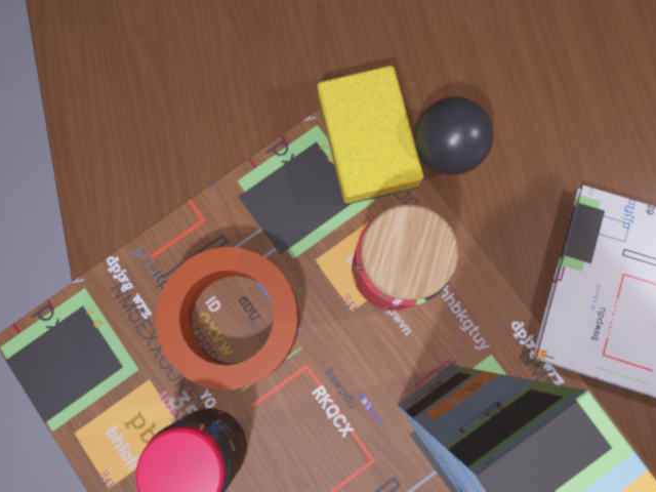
[request] Judging from the image, how far is the sponge at (x=369, y=135) from the jar at (x=404, y=257)?
[reply] Best guess: 0.140 meters.
[request] At what distance from the camera does the sponge at (x=369, y=135) appear?
[reply] About 0.529 meters from the camera.
[request] What is the depth value of the jar at (x=404, y=257)?
[reply] 0.436 meters.
[request] Please verify whether the lens is less than 0.4 meters from the surface at (x=297, y=412). (yes/no)
[reply] No
[request] What is the true 3D distance from the surface at (x=178, y=486) to the surface at (x=401, y=271)?
[reply] Close to 0.210 meters.
[request] Depth to the surface at (x=401, y=271), please.
[reply] The surface at (x=401, y=271) sits about 0.435 meters away.
[request] Estimate the camera's range to the surface at (x=395, y=364).
[reply] Estimated at 0.534 meters.
[request] Need to know the nearer one: the surface at (x=178, y=486) or the surface at (x=568, y=308).
[reply] The surface at (x=178, y=486), I think.
